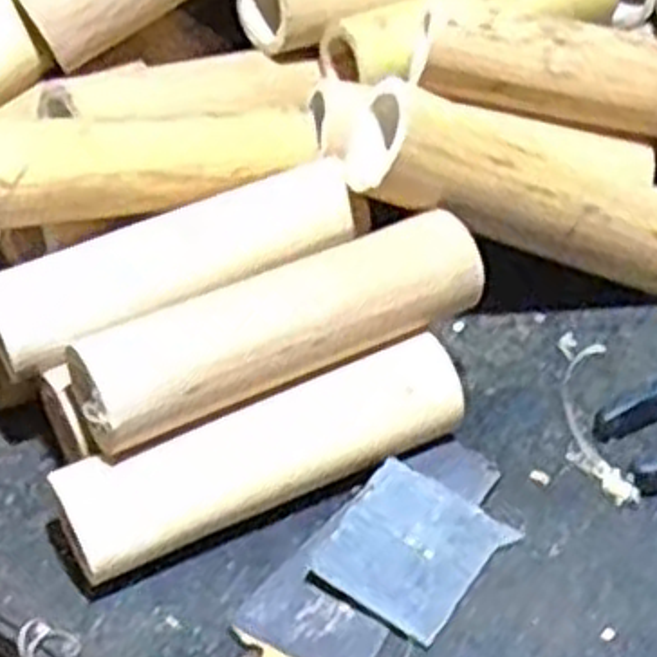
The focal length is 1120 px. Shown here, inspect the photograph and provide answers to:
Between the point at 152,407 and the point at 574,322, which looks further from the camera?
the point at 574,322

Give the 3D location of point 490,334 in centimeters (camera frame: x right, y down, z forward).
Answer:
(8.3, 0.4, 57.9)

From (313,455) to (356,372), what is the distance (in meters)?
0.041

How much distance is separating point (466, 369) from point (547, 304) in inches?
2.87

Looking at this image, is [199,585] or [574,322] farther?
[574,322]

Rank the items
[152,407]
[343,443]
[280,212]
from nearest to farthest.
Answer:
[152,407] < [343,443] < [280,212]

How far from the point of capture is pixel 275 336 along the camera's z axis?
18.34 inches

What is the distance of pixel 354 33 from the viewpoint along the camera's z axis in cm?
61.2

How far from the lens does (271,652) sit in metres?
0.433

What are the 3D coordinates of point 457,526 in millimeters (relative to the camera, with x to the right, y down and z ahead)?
(55, 85, 473)

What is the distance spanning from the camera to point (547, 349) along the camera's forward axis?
22.36 inches

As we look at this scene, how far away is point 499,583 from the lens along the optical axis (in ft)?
1.497

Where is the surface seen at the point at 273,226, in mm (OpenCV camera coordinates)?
(-26, -48, 534)

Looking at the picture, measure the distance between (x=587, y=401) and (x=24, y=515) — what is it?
10.58 inches

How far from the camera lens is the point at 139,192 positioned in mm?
509

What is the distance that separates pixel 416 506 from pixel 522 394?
0.098m

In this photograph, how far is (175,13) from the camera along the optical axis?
2.008ft

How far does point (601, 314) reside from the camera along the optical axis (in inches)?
23.10

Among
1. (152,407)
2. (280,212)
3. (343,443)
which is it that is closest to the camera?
(152,407)

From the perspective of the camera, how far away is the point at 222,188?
53.1 cm

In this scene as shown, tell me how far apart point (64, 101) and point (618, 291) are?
300 millimetres

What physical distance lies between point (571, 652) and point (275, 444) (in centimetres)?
14.8
